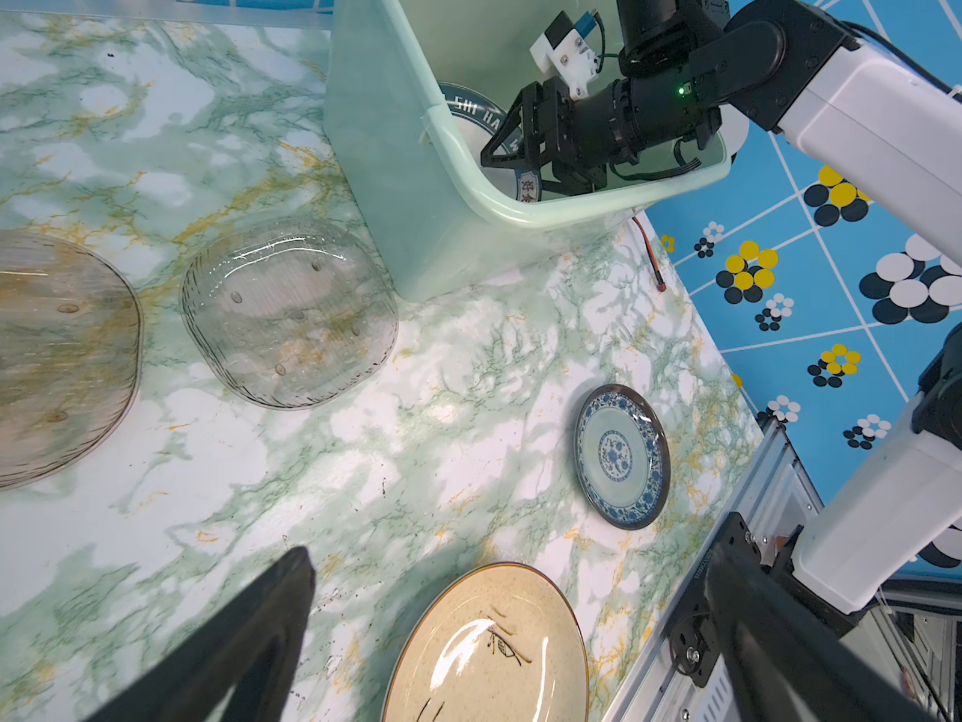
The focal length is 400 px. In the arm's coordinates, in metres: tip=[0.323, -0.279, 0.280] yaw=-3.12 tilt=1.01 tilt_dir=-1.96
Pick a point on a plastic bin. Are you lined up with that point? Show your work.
Plastic bin: pixel (453, 234)
Going straight down, the gripper lands at: (313, 542)
Error right in the picture ~ 0.037 m
Error up in the picture ~ 0.184 m
Picture right, in the arm's axes = (cos(yaw), sin(yaw)) = (cos(-3.12), sin(-3.12)) = (-1.000, -0.022)
Picture up, in the arm's axes = (-sin(yaw), cos(yaw)) = (0.022, -1.000)
Move = error right * picture right + error up * picture up = 0.037 * (-1.000, -0.022) + 0.184 * (0.022, -1.000) = (-0.033, -0.185) m
Goal = tip + move = (0.323, -0.279) + (-0.033, -0.185) = (0.290, -0.464) m
Length of the move = sqrt((-0.033)**2 + (-0.185)**2) = 0.188 m
Lined up (within 0.02 m)? 0.188 >= 0.02, so no
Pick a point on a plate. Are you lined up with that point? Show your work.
Plate: pixel (493, 660)
Going straight down, the gripper lands at: (313, 542)
Error right in the picture ~ 0.154 m
Error up in the picture ~ -0.086 m
Picture right, in the arm's axes = (cos(yaw), sin(yaw)) = (cos(-3.12), sin(-3.12)) = (-1.000, -0.022)
Picture up, in the arm's axes = (-sin(yaw), cos(yaw)) = (0.022, -1.000)
Move = error right * picture right + error up * picture up = 0.154 * (-1.000, -0.022) + (-0.086) * (0.022, -1.000) = (-0.156, 0.083) m
Goal = tip + move = (0.323, -0.279) + (-0.156, 0.083) = (0.167, -0.196) m
Length of the move = sqrt((-0.156)**2 + 0.083**2) = 0.177 m
Lined up (within 0.02 m)? 0.177 >= 0.02, so no
